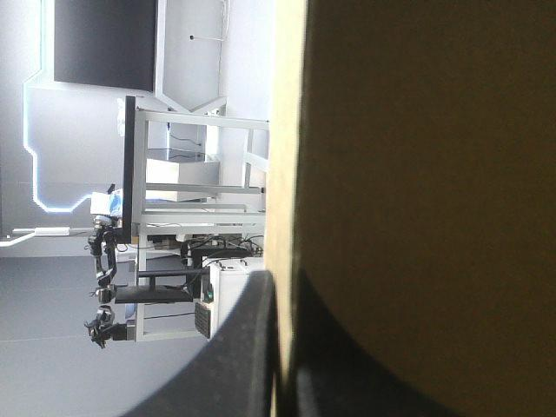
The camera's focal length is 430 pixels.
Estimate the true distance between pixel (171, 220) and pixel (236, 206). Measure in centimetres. 76.5 centimetres
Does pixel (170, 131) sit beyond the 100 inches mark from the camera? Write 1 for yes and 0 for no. 1
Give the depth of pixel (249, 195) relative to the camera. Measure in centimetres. 363.2 centimetres
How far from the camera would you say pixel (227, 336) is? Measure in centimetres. 8.3 centimetres
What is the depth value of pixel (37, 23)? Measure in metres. 4.706 metres
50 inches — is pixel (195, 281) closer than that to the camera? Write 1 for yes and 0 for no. 0
